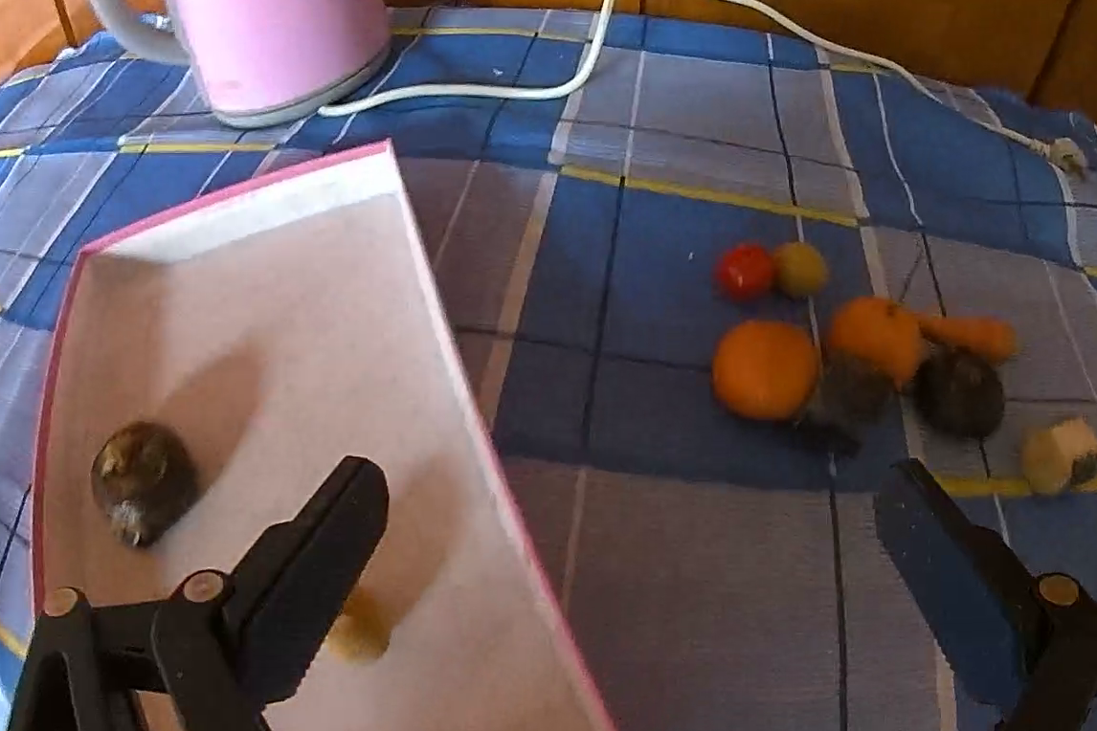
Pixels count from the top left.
Horizontal centring requires the orange at (765, 365) to move toward the left.
direction to move the small red fruit at (743, 271) to reach the pink-rimmed tray at (270, 318), left or right: left
